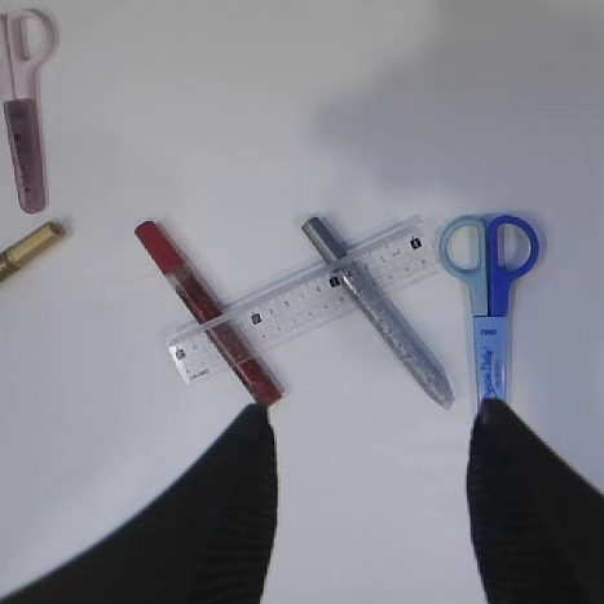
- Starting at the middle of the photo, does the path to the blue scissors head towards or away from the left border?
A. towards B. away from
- B. away from
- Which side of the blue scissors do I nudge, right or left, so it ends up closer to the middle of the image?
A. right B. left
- A. right
